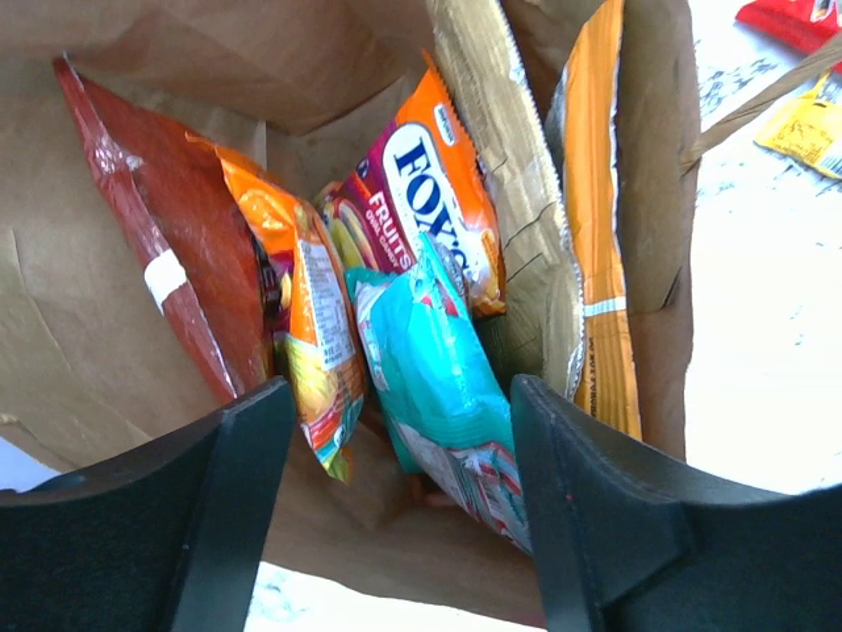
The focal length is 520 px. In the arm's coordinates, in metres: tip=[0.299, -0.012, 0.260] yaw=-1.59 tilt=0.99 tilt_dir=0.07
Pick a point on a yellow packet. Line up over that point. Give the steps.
Yellow packet: at (805, 131)
Spot straight below the gripper: (421, 385)
Error right in the picture ≈ 0.247 m
Error up in the picture ≈ 0.172 m
Picture right, in the arm's axes = (cos(yaw), sin(yaw)) = (cos(-1.59), sin(-1.59)) = (-0.019, -1.000)
Picture up, in the arm's axes = (-sin(yaw), cos(yaw)) = (1.000, -0.019)
Move = error right * picture right + error up * picture up = 0.247 * (-0.019, -1.000) + 0.172 * (1.000, -0.019) = (0.167, -0.250) m
Goal = tip + move = (0.299, -0.012) + (0.167, -0.250) = (0.466, -0.262) m
Length of the move = sqrt(0.167^2 + (-0.250)^2) = 0.301 m
Lined up before moving (within 0.02 m)? 0.301 >= 0.02, so no
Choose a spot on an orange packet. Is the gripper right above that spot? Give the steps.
Orange packet: at (317, 332)
Spot straight below the gripper: (421, 385)
Error right in the picture ≈ -0.050 m
Error up in the picture ≈ 0.023 m
Picture right, in the arm's axes = (cos(yaw), sin(yaw)) = (cos(-1.59), sin(-1.59)) = (-0.019, -1.000)
Picture up, in the arm's axes = (-sin(yaw), cos(yaw)) = (1.000, -0.019)
Move = error right * picture right + error up * picture up = -0.050 * (-0.019, -1.000) + 0.023 * (1.000, -0.019) = (0.024, 0.050) m
Goal = tip + move = (0.299, -0.012) + (0.024, 0.050) = (0.323, 0.038) m
Length of the move = sqrt(0.024^2 + 0.050^2) = 0.055 m
Lined up (within 0.02 m)? 0.055 >= 0.02, so no
